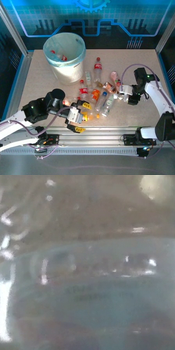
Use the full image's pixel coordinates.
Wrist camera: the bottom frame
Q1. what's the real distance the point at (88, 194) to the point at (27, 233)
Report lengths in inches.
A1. Around 1.8 inches.

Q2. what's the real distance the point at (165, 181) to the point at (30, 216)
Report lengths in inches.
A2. Around 3.4 inches.

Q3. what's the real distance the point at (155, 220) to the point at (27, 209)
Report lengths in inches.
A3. Around 3.2 inches.

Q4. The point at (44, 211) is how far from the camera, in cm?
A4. Around 19.2 centimetres.

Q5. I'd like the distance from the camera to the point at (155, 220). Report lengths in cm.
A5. Around 19.0 centimetres.

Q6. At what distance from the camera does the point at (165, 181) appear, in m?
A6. Around 0.184 metres.

